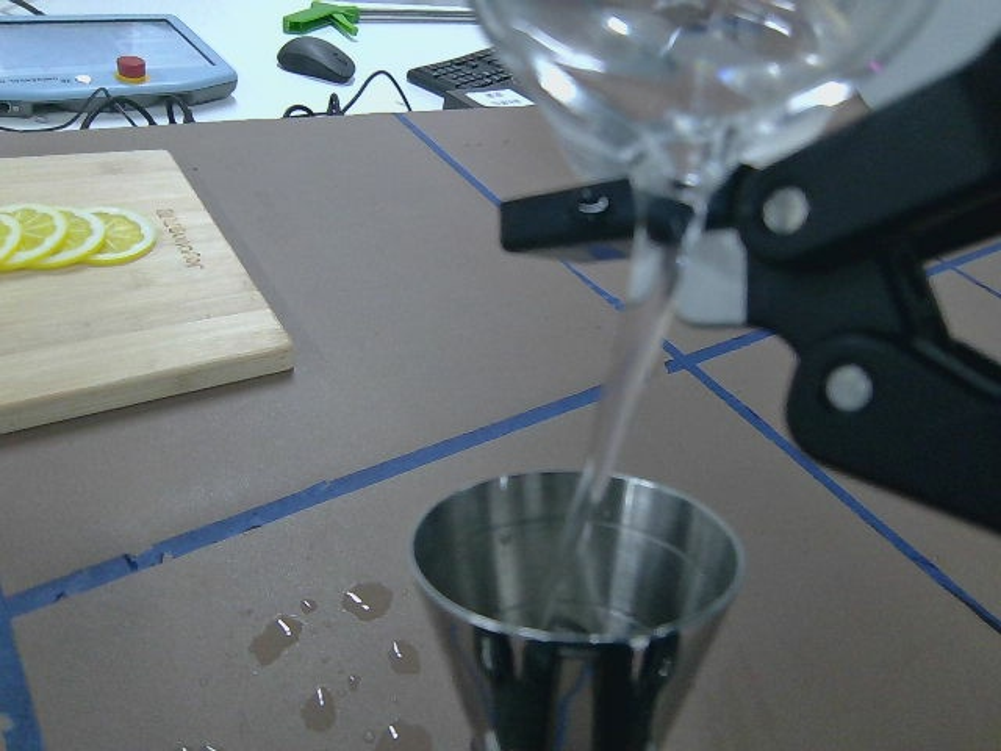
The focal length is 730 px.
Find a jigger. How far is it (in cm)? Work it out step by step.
Pixel: (596, 681)
Opposite edges: (429, 611), (724, 611)
Size in pixels = 724 - 429 = 295 px
Real size ~ 5.1 cm
Distance = focal length * real size / size in pixels = 730 * 5.1 / 295 = 12.6 cm
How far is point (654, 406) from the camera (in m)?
0.445
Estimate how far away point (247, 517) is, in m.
0.323
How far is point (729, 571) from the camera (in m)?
0.136
